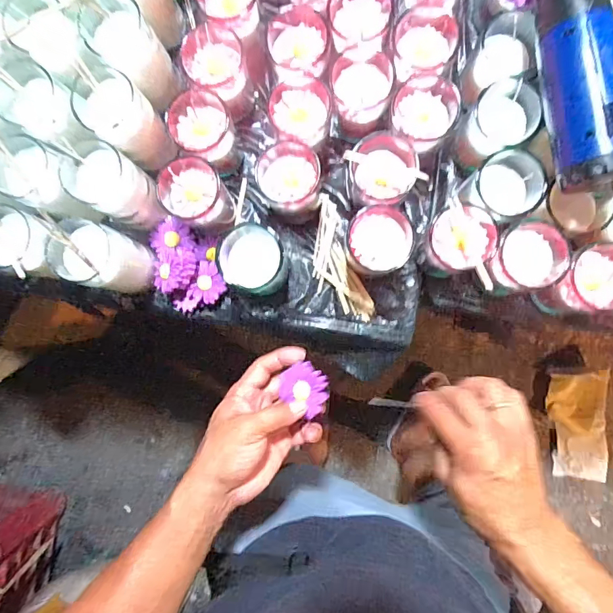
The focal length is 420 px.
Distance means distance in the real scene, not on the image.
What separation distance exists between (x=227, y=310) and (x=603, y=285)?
43.3cm

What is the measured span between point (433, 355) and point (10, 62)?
44.25 inches

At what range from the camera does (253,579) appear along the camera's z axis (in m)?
0.409

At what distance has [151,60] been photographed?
480 mm

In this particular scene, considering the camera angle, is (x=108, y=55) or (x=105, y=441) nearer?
(x=108, y=55)

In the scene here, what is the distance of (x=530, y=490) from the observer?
1.100ft

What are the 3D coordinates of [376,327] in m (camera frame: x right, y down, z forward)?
(0.089, 0.026, 0.530)

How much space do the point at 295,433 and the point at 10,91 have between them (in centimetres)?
46.9

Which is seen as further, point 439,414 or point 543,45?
point 543,45

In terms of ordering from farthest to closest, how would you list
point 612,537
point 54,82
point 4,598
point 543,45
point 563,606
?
point 612,537 > point 4,598 > point 54,82 > point 543,45 > point 563,606

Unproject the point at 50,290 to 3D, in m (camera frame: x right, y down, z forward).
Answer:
(-0.498, -0.031, 0.817)

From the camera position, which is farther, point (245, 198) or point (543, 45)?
point (245, 198)

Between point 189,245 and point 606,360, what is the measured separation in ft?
3.650

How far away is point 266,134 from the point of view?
1.817 ft

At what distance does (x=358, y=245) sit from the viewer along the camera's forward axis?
0.457 meters

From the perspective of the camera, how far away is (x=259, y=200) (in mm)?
547

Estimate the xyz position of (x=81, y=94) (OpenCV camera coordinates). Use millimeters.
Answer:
(-252, -238, 470)

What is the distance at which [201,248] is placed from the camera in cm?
53.9

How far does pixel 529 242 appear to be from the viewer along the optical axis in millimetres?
447

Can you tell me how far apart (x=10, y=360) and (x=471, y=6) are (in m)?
0.931

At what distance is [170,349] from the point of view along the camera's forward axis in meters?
1.308

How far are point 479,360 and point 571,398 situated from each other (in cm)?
25.6

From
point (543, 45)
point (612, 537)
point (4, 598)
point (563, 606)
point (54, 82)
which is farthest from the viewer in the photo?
point (612, 537)
